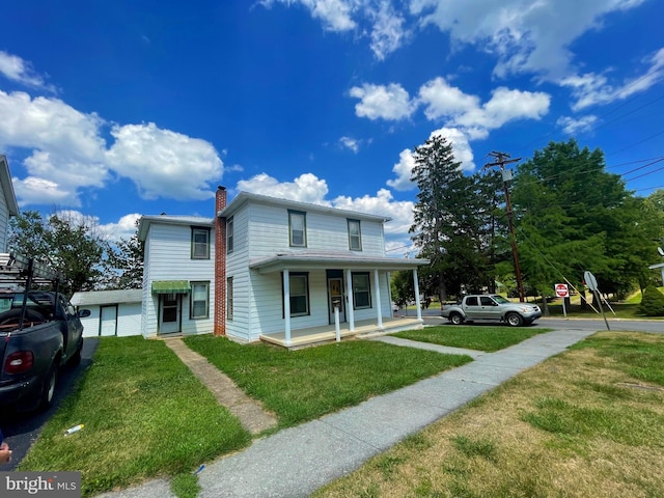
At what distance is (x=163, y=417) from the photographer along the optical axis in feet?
13.7

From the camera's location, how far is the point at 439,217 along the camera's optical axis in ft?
92.7

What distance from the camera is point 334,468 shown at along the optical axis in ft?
9.61

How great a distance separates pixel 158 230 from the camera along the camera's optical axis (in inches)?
505

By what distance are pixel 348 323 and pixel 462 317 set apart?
23.9 ft

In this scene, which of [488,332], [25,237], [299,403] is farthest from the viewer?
[25,237]

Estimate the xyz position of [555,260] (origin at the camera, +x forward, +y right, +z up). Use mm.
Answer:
(19453, 14802, -790)

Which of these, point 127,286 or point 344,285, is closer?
point 344,285

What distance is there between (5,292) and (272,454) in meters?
6.01

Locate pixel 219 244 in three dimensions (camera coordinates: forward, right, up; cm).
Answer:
(1327, -508, 21)

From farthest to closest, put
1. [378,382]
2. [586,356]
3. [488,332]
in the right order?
[488,332] → [586,356] → [378,382]

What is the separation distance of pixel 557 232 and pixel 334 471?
2369 centimetres

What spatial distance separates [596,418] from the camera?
3.76 meters

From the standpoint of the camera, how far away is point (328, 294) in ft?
41.3

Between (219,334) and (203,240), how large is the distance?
4.48m

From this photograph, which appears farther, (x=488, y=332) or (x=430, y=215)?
(x=430, y=215)

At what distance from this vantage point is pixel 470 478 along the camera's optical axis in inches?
105

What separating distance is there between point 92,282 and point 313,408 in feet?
93.8

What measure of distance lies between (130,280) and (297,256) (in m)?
24.5

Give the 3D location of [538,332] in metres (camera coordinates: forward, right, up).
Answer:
(11.30, 7.96, -3.21)

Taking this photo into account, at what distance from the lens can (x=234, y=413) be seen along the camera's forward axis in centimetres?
443

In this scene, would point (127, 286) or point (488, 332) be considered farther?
point (127, 286)

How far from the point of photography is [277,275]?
37.0 feet
